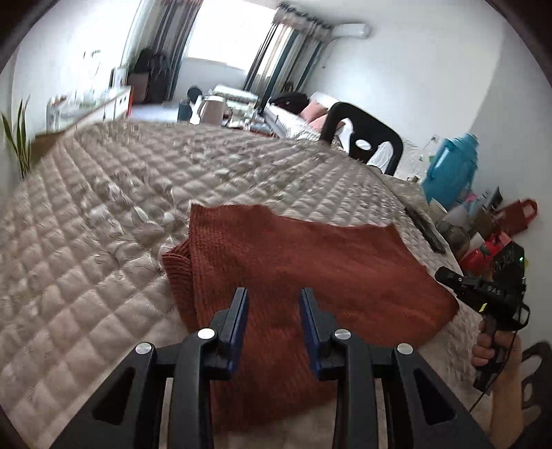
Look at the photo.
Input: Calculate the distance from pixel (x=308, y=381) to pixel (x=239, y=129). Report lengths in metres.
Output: That's roughly 1.502 metres.
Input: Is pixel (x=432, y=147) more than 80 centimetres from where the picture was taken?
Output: yep
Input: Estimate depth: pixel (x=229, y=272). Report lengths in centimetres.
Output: The camera is 15.6 centimetres from pixel (x=229, y=272).
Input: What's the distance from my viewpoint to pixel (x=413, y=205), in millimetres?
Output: 511 millimetres, roughly.
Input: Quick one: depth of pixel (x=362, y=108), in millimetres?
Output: 2378 millimetres from the camera.
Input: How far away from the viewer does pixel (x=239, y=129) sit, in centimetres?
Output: Pixel (x=239, y=129) sits about 132.9 centimetres away.
